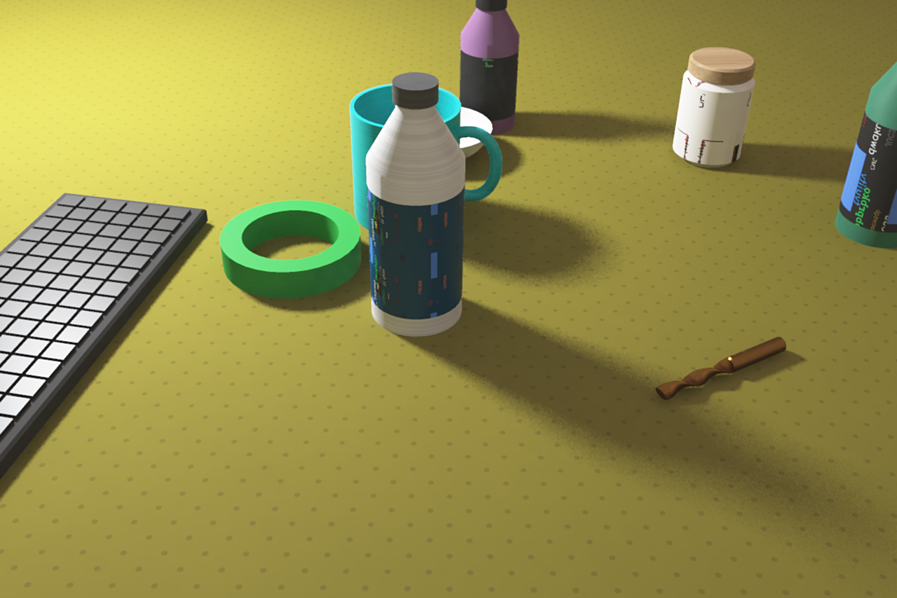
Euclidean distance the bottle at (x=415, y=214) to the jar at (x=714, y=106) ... 373 mm
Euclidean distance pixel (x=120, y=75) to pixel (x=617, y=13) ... 623 mm
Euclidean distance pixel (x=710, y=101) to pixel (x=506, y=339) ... 337 mm
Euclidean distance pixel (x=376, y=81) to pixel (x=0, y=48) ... 451 mm
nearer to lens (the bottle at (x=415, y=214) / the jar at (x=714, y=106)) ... the bottle
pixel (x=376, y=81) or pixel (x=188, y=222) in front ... pixel (x=188, y=222)
